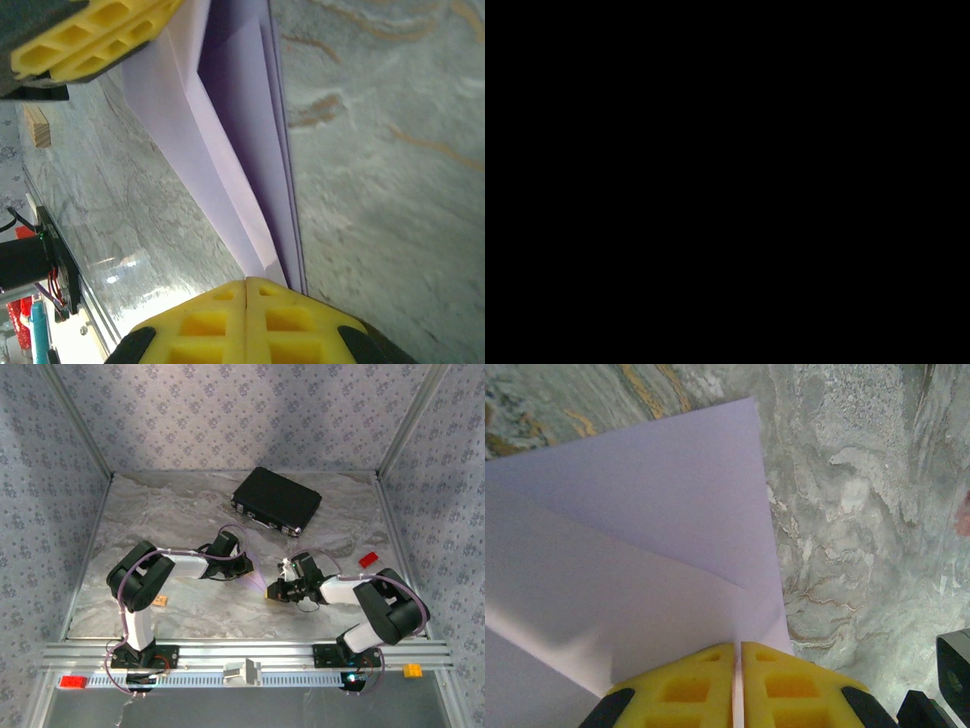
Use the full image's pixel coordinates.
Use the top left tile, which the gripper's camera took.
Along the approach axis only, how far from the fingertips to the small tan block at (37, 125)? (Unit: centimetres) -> Estimated 24.4 centimetres.
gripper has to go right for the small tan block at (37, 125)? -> Nope
